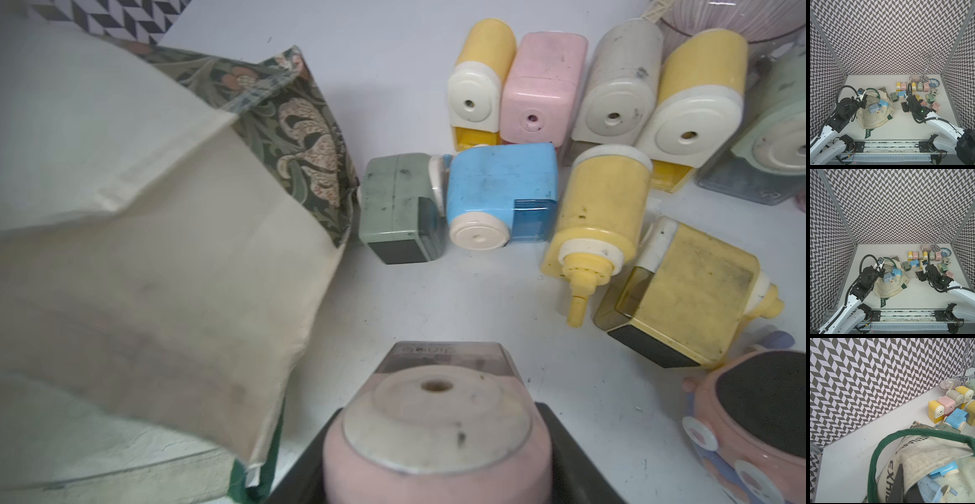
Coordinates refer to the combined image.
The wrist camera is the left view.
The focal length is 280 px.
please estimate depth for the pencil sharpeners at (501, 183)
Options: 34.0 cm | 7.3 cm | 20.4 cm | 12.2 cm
20.4 cm
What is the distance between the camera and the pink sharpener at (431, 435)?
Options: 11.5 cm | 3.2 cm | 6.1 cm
6.1 cm
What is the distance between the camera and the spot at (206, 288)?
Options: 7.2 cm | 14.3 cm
14.3 cm
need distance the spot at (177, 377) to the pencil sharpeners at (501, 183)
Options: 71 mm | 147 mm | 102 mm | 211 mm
211 mm
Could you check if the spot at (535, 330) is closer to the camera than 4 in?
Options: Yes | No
No
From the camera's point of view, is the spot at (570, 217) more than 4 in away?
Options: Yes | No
Yes
